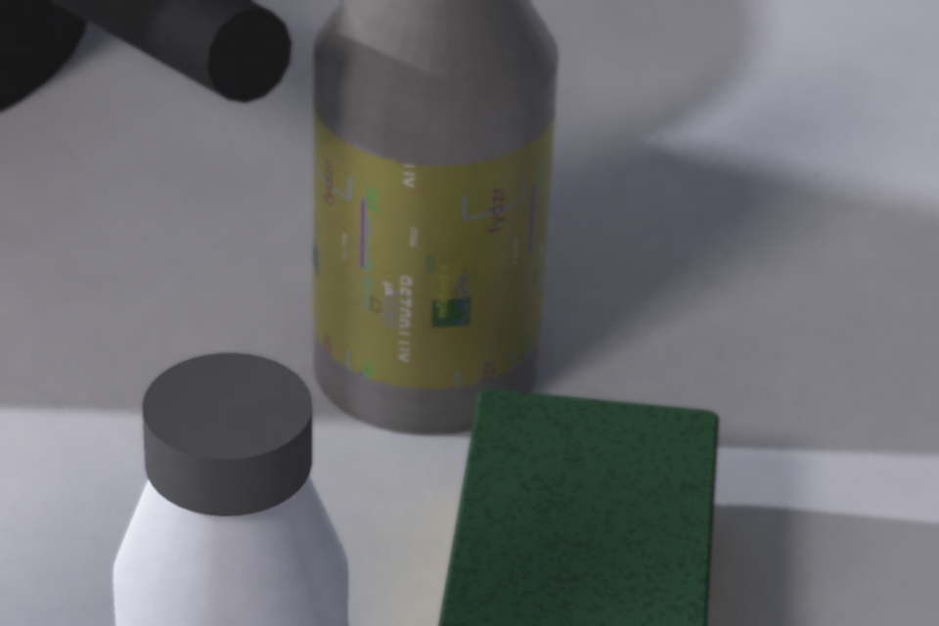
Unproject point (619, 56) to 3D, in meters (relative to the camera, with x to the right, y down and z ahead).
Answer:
(0.046, -0.078, 0.825)

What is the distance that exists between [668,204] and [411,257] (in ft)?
0.452

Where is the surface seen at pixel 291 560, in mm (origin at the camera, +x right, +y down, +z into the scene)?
(-32, 44, 485)

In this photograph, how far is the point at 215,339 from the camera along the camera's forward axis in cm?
70.6

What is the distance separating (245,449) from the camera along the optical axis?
47.0 cm

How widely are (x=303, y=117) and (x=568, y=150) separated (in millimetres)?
78

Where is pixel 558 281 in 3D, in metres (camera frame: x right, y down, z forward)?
(0.024, -0.009, 0.731)

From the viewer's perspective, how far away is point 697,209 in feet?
2.496

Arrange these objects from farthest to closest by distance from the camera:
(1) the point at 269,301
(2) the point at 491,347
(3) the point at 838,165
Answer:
1. (3) the point at 838,165
2. (1) the point at 269,301
3. (2) the point at 491,347

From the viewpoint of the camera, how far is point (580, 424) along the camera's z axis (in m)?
0.630

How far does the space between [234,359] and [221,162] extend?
0.287 metres

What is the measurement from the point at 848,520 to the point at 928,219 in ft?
0.440

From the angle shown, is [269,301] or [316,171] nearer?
[316,171]

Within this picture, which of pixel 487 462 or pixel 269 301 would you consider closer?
pixel 487 462

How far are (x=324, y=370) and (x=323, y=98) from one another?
0.080 metres

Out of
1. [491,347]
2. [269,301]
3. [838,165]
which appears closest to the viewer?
[491,347]

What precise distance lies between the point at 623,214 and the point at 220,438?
303 millimetres

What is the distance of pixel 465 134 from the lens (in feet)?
2.049

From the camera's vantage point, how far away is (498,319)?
2.173 ft

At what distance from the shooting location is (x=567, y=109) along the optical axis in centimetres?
80.0

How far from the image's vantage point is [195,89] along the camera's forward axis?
0.801 meters

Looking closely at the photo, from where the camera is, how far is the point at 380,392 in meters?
0.672

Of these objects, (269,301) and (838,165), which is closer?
(269,301)
